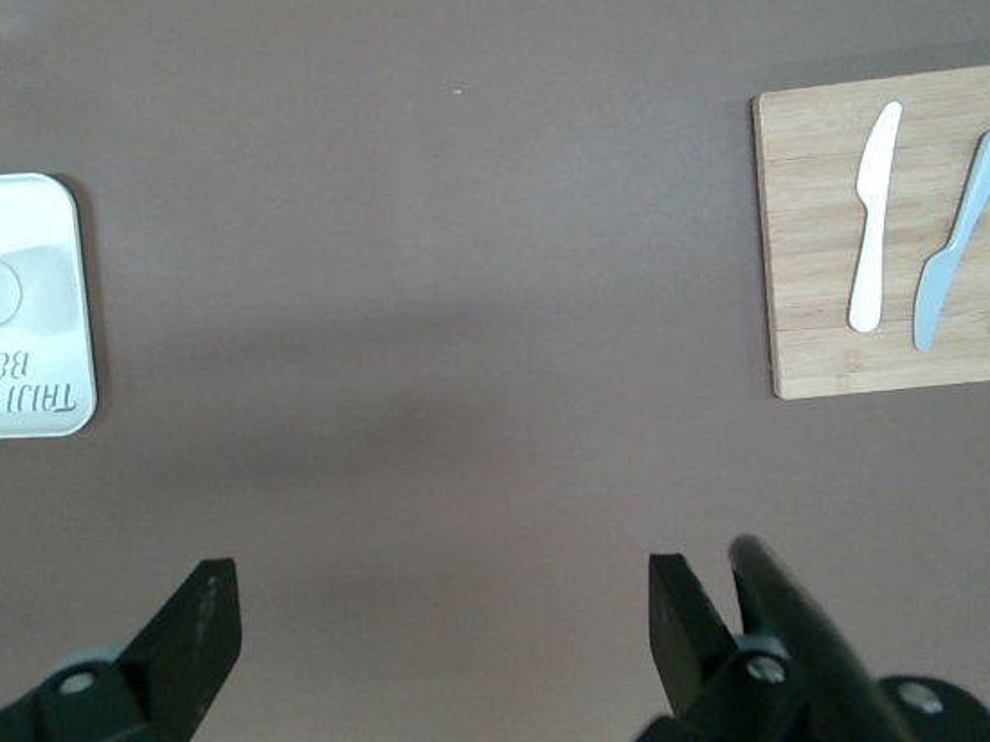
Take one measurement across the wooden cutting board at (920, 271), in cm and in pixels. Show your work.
Actual size ≈ 23.9 cm
Endpoints: (904, 76), (930, 385)
Apparent size = √((930 − 904)² + (385 − 76)²) = 310 px
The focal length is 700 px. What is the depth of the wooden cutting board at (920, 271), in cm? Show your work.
Distance = focal length × actual size ÷ apparent size = 700 × 23.9 ÷ 310 = 54.0 cm
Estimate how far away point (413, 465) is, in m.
0.583
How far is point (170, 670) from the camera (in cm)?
11.7
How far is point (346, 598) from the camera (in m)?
0.599
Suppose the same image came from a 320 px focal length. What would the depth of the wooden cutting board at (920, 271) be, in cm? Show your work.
Distance = focal length × actual size ÷ apparent size = 320 × 23.9 ÷ 310 = 24.7 cm
